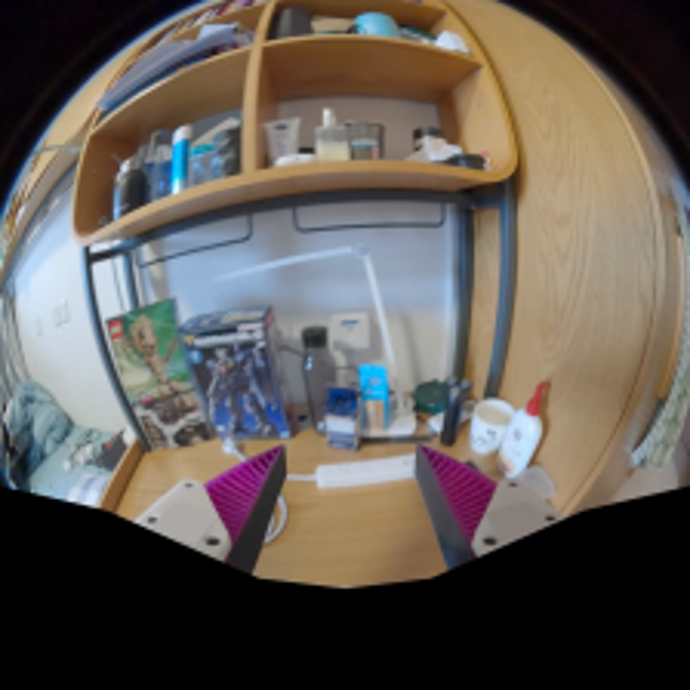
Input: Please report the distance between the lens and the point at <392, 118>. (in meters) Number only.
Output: 0.47
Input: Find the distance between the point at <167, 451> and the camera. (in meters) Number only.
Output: 0.55
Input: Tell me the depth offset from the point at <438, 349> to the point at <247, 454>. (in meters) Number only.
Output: -0.18
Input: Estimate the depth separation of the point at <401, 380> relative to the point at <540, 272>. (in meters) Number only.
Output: 0.40
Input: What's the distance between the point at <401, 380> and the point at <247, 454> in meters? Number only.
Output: 0.47
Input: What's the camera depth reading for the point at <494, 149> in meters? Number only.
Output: 0.33
